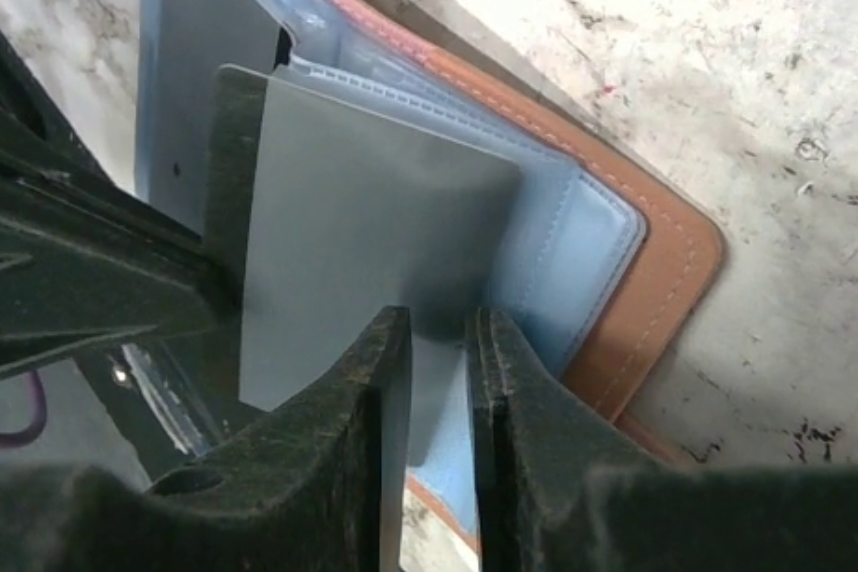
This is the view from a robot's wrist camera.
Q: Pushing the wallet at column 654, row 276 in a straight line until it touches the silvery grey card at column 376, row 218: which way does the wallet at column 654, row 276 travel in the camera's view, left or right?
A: left
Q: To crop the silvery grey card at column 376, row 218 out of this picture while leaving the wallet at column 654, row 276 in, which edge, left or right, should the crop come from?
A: left
